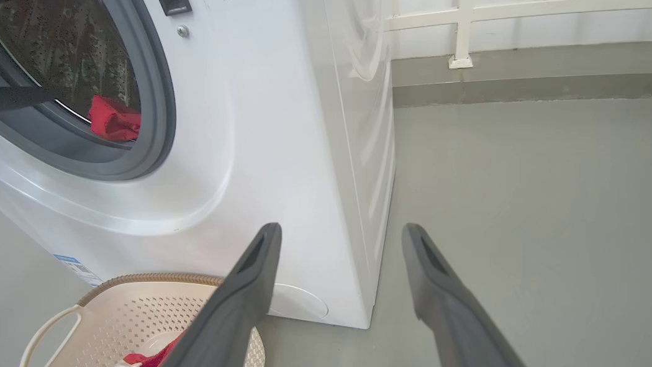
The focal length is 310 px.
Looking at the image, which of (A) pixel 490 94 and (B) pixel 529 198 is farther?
(A) pixel 490 94

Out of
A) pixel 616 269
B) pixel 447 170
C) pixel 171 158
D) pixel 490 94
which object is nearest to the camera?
pixel 171 158

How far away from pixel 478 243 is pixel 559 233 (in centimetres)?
13.6

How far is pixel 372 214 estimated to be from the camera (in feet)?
1.322

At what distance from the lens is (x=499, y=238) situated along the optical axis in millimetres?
517

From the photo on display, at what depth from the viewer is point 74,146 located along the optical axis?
0.374m

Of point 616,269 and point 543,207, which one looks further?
point 543,207

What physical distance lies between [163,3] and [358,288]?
1.056ft

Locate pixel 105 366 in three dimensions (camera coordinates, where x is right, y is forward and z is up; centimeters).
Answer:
(-33.0, 44.3, -27.4)

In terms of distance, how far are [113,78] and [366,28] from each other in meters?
0.457

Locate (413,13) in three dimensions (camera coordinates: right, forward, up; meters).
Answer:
(0.249, 0.839, 0.477)

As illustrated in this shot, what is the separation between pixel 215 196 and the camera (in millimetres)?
313

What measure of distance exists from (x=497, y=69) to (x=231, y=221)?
878 millimetres

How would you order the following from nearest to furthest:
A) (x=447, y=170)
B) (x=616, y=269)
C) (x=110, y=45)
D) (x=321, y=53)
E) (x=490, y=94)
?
(x=321, y=53) < (x=616, y=269) < (x=110, y=45) < (x=447, y=170) < (x=490, y=94)

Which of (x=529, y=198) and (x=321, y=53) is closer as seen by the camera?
(x=321, y=53)

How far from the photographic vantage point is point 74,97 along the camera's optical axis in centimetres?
42.8

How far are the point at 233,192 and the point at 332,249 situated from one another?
0.114 meters

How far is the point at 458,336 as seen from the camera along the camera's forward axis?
63mm

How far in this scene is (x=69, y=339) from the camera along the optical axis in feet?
1.319

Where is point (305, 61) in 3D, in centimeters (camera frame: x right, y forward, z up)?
(-1.3, 19.0, 7.7)

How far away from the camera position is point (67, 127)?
39.1 centimetres

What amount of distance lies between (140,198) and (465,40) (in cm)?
88.9

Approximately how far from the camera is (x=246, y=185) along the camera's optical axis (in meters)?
0.280
